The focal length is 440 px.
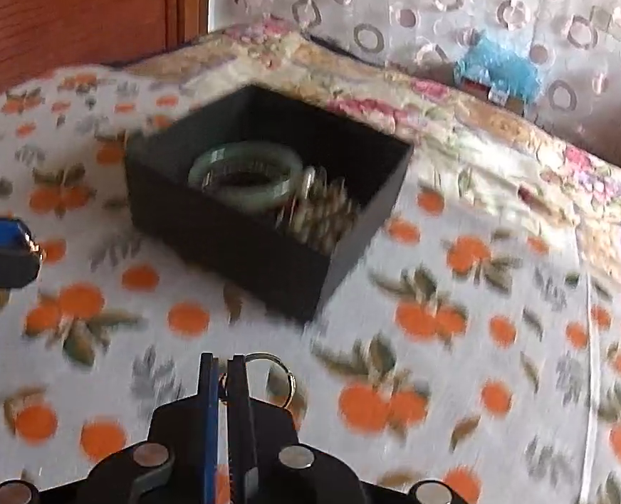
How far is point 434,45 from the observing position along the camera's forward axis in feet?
5.94

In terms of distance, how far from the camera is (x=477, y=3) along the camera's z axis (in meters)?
1.61

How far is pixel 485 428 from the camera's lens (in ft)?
0.66

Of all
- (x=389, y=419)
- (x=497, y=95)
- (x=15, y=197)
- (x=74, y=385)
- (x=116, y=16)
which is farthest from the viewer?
(x=497, y=95)

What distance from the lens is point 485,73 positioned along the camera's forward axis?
1706 mm

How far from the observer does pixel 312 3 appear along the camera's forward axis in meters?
1.90

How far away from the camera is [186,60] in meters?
1.06

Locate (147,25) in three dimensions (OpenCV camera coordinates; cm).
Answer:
(-45.4, -68.3, 111.9)

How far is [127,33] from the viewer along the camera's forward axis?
1061 millimetres

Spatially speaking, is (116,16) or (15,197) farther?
(116,16)

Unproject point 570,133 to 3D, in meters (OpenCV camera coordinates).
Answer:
(1.211, -0.527, 1.701)

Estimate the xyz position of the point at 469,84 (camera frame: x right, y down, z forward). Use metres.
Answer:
(0.696, -0.692, 1.676)

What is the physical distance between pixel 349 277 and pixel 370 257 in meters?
0.02

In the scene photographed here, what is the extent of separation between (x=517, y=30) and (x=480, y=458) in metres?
1.98

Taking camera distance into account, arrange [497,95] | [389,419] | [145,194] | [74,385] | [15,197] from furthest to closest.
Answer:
[497,95] → [15,197] → [145,194] → [389,419] → [74,385]

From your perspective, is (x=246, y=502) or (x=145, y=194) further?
(x=145, y=194)

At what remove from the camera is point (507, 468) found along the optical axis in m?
0.18

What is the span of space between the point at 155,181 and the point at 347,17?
2.01m

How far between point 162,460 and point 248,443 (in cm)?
1.8

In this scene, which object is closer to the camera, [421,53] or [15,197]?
[15,197]

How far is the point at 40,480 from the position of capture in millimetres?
140

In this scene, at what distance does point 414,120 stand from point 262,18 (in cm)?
136.4

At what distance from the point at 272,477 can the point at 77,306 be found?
0.17m
